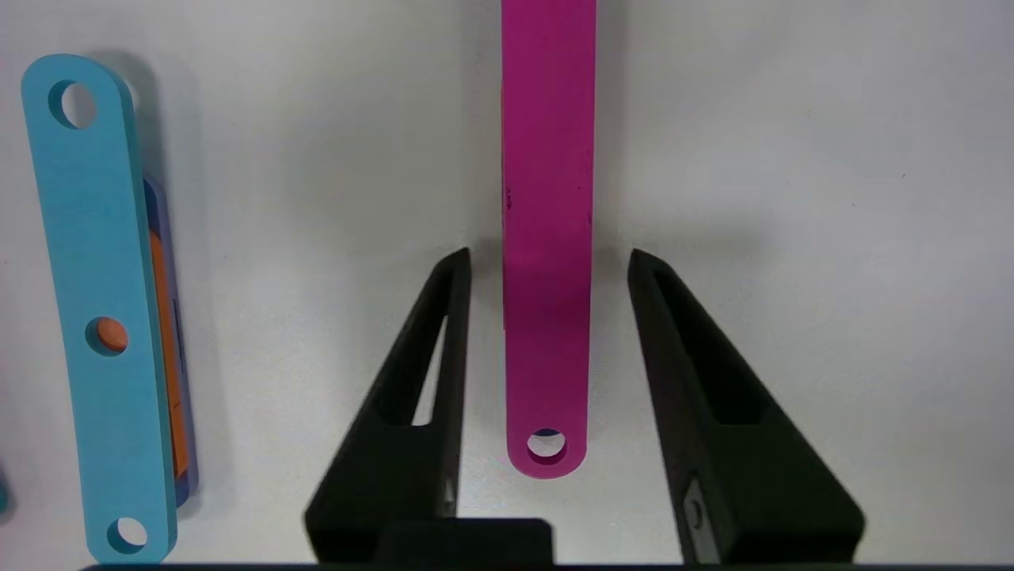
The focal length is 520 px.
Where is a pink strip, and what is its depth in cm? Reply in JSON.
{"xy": [547, 239], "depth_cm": 11.5}
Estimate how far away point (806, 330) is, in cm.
12.7
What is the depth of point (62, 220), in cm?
10.9
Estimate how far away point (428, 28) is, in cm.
11.1
